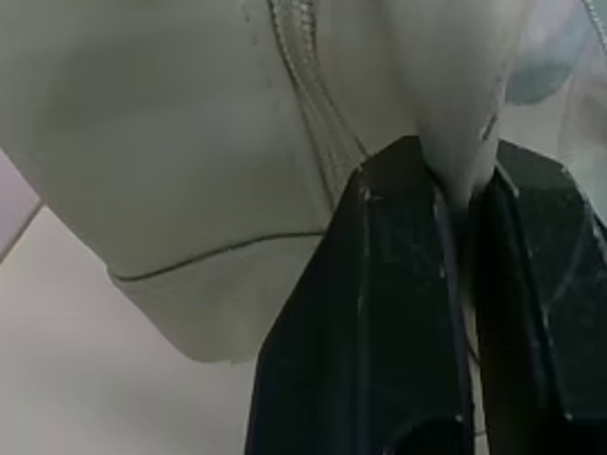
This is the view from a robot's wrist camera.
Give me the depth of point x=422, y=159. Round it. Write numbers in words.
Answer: three inches
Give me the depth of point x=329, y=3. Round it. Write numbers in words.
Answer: four inches
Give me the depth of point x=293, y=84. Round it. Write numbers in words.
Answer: four inches
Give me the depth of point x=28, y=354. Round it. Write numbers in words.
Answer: ten inches
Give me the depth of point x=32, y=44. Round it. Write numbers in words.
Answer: four inches
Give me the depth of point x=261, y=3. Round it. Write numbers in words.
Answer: four inches
